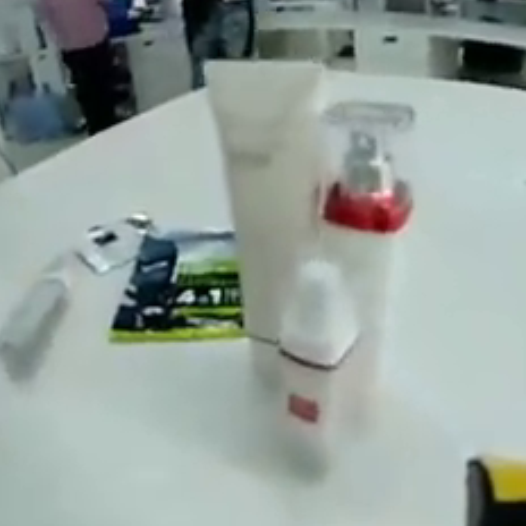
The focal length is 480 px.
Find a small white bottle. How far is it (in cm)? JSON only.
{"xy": [318, 323], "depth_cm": 17.9}
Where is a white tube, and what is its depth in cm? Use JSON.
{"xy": [266, 100], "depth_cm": 20.2}
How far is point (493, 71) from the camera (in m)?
2.388
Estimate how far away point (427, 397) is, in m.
0.251
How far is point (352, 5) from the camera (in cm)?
449.6
